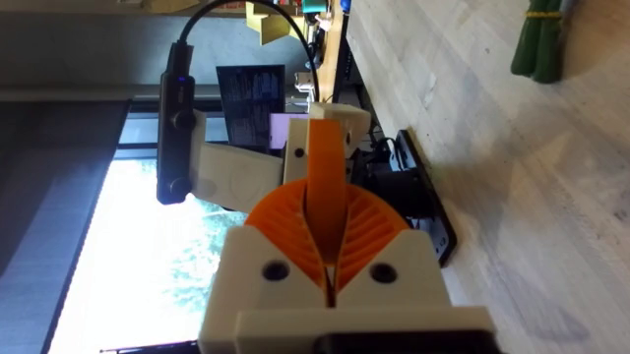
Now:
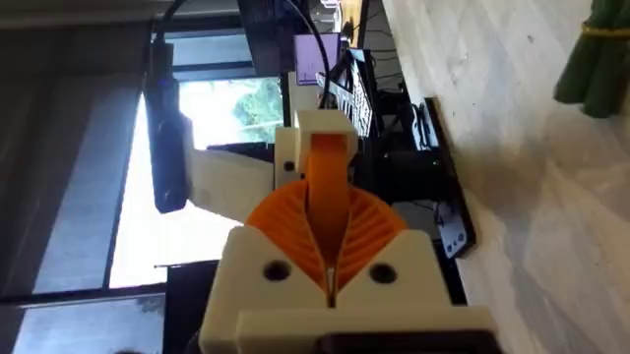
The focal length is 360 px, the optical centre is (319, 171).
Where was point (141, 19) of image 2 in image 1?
[118, 99]
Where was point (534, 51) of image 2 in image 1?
[491, 59]
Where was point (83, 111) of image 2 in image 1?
[43, 183]
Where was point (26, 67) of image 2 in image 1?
out of view
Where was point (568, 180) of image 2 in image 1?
[531, 148]
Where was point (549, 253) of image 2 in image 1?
[524, 218]
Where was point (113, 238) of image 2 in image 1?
[54, 322]
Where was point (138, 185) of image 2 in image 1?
[92, 261]
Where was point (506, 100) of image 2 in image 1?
[473, 105]
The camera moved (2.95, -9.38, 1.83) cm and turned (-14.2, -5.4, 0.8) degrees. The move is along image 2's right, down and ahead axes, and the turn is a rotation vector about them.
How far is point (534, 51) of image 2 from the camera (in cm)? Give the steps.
Match in image 1: (491, 59)
Lens distortion: small
Corrected for the turn = (491, 59) rotated by (14.2, 5.4, -0.8) degrees = (558, -63)
Shift in y = -63 - 51 = -114 px
Pixels from centre = -63 - 171 = -234 px
Depth = (focal length * move down - pixels from centre * move ahead) / shift = (360 * (-9.38) - (-234) * 1.83) / (-114) = (-3376.8 - (-428.22)) / (-114) = -2948.58 / (-114) = 25.9 cm
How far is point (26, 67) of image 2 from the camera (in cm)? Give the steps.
Match in image 1: out of view, so can't triangulate
Depth ~ 280.5 cm
